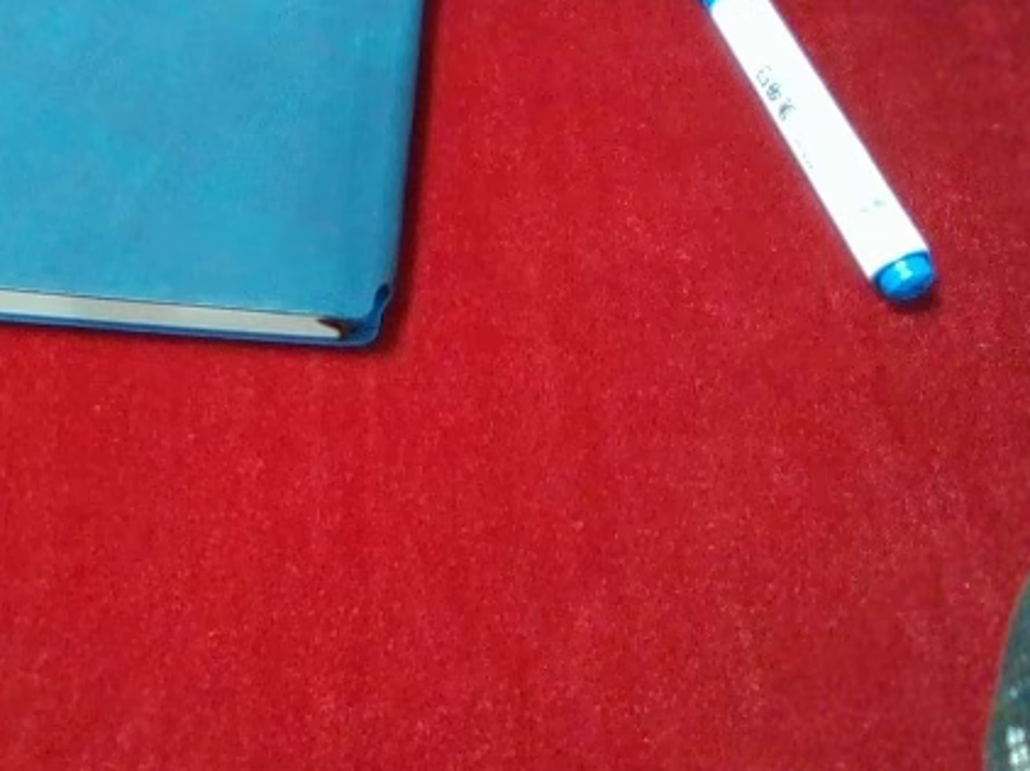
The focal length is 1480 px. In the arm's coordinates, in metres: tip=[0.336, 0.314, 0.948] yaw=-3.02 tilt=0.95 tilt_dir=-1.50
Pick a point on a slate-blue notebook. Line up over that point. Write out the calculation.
Slate-blue notebook: at (128, 115)
Where the gripper would land: below the image
Gap right in the image ≈ -0.040 m
Gap up in the image ≈ 0.223 m
Image right, in the arm's axes = (cos(yaw), sin(yaw)) = (cos(-3.02), sin(-3.02)) = (-0.993, -0.121)
Image up, in the arm's axes = (-sin(yaw), cos(yaw)) = (0.121, -0.993)
Move = gap right × image right + gap up × image up = -0.040 × (-0.993, -0.121) + 0.223 × (0.121, -0.993) = (0.067, -0.217) m
New position = tip + move = (0.336, 0.314) + (0.067, -0.217) = (0.403, 0.097) m
Distance to move = √(0.067² + (-0.217)²) = 0.227 m
Lined up before the move (within 0.02 m)? 0.227 ≥ 0.02, so no
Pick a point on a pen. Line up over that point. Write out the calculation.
Pen: at (845, 176)
Where the gripper would land: below the image
Gap right in the image ≈ 0.147 m
Gap up in the image ≈ 0.197 m
Image right, in the arm's axes = (cos(yaw), sin(yaw)) = (cos(-3.02), sin(-3.02)) = (-0.993, -0.121)
Image up, in the arm's axes = (-sin(yaw), cos(yaw)) = (0.121, -0.993)
Move = gap right × image right + gap up × image up = 0.147 × (-0.993, -0.121) + 0.197 × (0.121, -0.993) = (-0.122, -0.213) m
New position = tip + move = (0.336, 0.314) + (-0.122, -0.213) = (0.214, 0.101) m
Distance to move = √((-0.122)² + (-0.213)²) = 0.245 m
Lined up before the move (within 0.02 m)? 0.245 ≥ 0.02, so no
